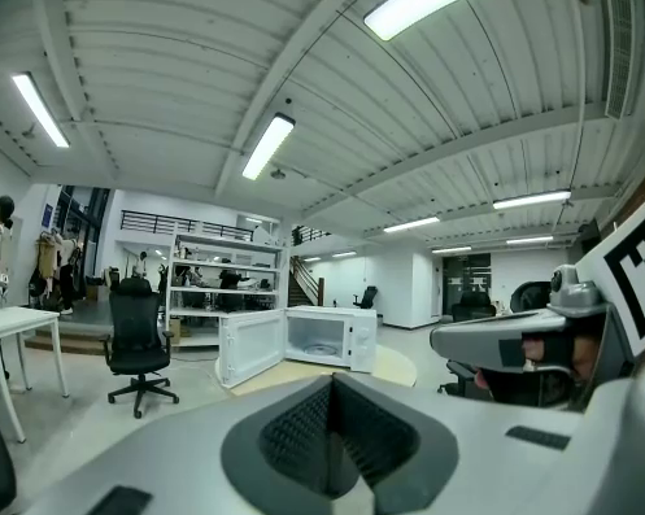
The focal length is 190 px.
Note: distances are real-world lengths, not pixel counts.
(1) How far is pixel (291, 318) from pixel (217, 300)?
Solution: Just about 3.31m.
(2) How much distance separates the camera from the microwave?
Solution: Maybe 1.09m.
